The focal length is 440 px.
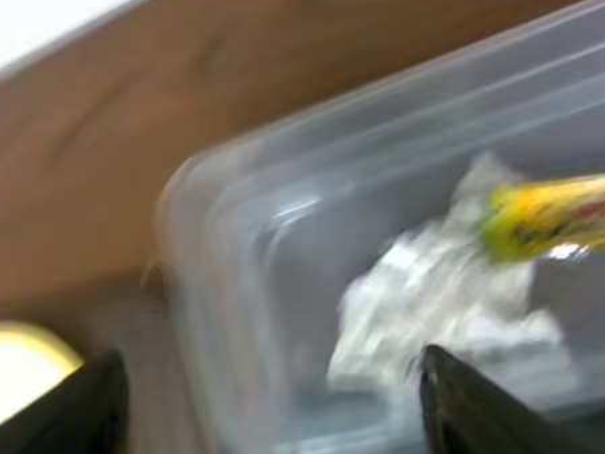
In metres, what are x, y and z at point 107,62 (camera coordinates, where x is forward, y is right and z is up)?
(0.342, -0.159, 0.134)

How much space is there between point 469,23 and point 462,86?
0.05 metres

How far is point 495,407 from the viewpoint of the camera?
69mm

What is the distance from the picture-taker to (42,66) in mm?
355

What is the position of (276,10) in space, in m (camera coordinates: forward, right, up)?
(0.320, -0.019, 0.160)

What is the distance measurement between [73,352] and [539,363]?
29.1 cm

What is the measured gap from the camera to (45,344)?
286mm

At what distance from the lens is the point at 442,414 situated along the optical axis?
0.09 metres

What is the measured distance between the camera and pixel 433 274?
0.23m

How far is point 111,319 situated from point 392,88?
0.25m

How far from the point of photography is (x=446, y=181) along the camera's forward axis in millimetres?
263

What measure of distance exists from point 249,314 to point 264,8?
0.732 feet

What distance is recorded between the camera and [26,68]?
1.175ft

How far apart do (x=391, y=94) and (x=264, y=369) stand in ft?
0.63

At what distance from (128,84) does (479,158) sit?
0.852 feet

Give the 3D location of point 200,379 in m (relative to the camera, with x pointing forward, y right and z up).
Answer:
(0.275, -0.066, -0.097)

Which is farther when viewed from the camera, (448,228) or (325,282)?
(325,282)

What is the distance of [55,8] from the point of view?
0.33 m

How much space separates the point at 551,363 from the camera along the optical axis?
23.5cm

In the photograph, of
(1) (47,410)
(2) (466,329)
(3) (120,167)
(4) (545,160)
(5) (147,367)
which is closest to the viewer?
(1) (47,410)

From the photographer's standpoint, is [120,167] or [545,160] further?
[120,167]

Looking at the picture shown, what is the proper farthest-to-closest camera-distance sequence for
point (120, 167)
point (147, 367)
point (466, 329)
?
point (120, 167), point (147, 367), point (466, 329)

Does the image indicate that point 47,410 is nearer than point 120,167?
Yes
